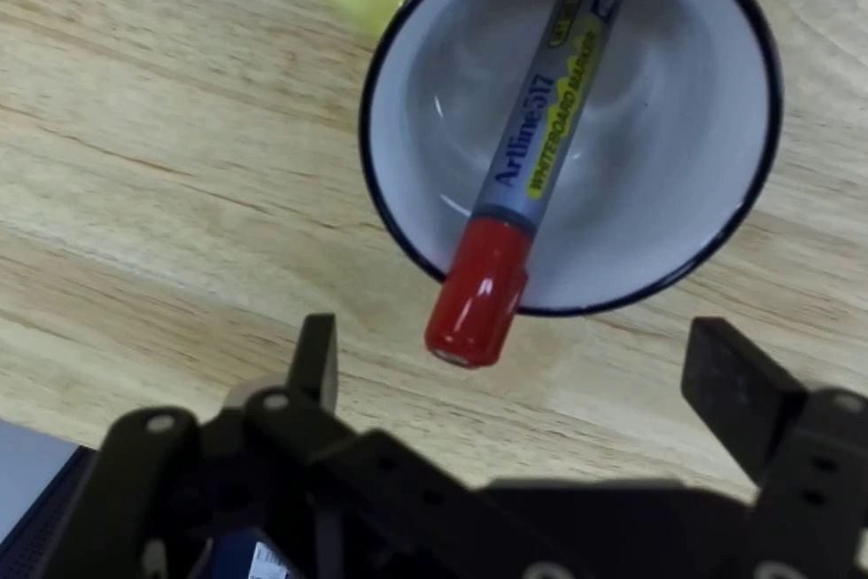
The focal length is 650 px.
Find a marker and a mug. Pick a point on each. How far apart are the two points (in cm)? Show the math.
Marker: at (528, 158), depth ≈ 16.8 cm
Mug: at (695, 175), depth ≈ 17.4 cm
Gap in the image plane ≈ 4.6 cm
Depth gap = 17.4 - 16.8 = 0.6 cm
Straight-line distance = sqrt(gap in the image plane^2 + depth gap^2) = sqrt(4.6^2 + 0.6^2) = 4.6 cm
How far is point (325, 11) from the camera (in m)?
0.231
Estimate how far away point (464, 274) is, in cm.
15.9
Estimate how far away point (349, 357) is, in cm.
30.1
